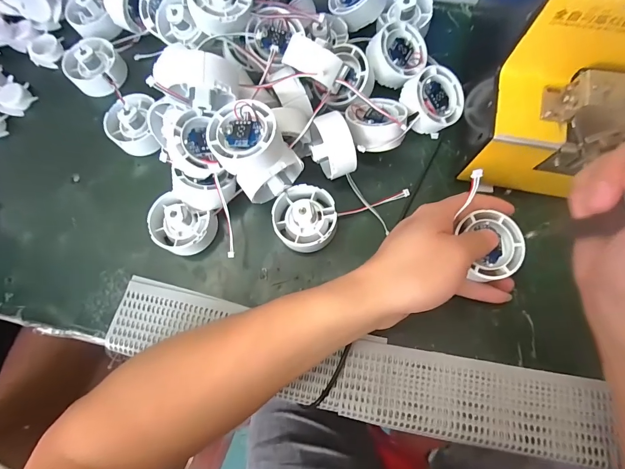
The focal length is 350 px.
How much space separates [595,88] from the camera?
22.0 cm

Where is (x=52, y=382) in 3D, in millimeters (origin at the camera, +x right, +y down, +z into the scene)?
(-466, 266, 622)

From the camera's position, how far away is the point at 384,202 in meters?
0.313

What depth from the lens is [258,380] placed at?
0.225 meters

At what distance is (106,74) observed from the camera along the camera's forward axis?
355 mm

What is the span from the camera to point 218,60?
0.831ft

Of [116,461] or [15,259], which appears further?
[15,259]

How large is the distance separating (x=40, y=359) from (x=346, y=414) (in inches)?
23.10

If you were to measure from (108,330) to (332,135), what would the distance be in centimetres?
24.6

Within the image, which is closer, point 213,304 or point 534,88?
point 534,88

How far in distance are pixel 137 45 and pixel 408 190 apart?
0.331 metres

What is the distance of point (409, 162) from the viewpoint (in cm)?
32.7

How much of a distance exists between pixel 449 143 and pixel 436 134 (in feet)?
0.047

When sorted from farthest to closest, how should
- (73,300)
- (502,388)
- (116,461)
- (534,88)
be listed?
(73,300) → (502,388) → (534,88) → (116,461)

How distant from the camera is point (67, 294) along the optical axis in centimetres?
30.6

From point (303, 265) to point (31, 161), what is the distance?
0.295 m

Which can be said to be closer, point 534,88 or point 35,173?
point 534,88

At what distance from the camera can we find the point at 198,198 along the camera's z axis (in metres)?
0.306

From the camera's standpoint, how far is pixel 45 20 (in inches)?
14.93

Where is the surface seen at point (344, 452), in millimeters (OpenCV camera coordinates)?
(42, 280, 445)

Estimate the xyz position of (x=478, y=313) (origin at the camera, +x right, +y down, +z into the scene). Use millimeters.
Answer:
(138, 65, 287)

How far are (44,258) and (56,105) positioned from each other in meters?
0.172

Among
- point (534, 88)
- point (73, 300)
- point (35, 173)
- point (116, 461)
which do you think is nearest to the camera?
point (116, 461)
